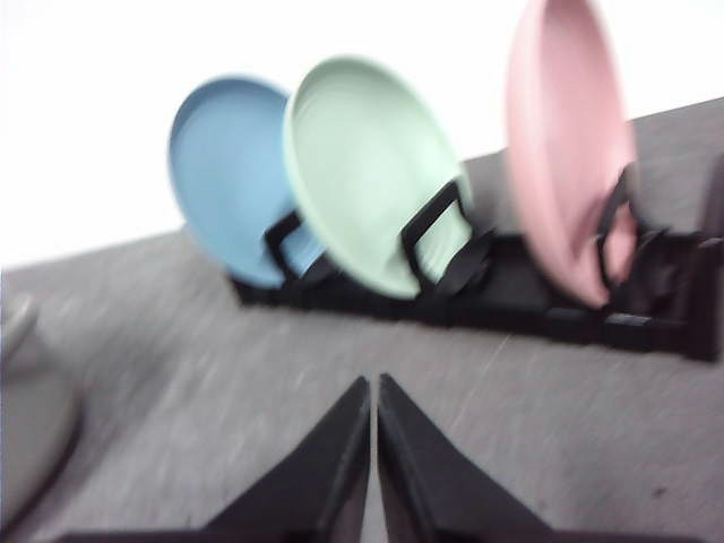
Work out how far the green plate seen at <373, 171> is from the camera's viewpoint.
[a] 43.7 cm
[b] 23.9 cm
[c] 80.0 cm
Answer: [a] 43.7 cm
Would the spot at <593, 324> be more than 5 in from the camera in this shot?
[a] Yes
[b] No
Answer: [a] Yes
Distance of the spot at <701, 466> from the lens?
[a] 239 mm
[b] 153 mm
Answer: [a] 239 mm
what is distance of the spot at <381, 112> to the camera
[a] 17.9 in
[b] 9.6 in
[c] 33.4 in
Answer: [a] 17.9 in
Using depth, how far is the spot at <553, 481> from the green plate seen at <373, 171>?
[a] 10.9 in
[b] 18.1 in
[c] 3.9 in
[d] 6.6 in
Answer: [a] 10.9 in
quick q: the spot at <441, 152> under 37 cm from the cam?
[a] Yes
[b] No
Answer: [b] No
